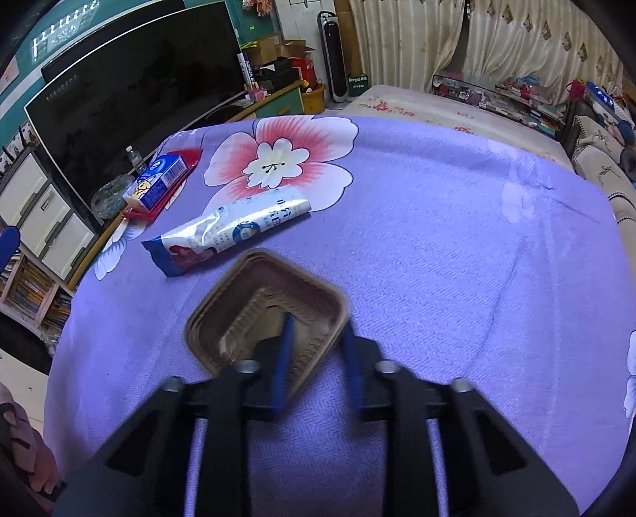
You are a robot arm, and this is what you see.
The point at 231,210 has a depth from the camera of 0.166 m.
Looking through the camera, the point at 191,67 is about 1.063 m away.
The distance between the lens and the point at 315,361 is 0.099 m.
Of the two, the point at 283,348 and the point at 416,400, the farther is the point at 283,348.
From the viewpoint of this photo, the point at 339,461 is 0.090 m away.
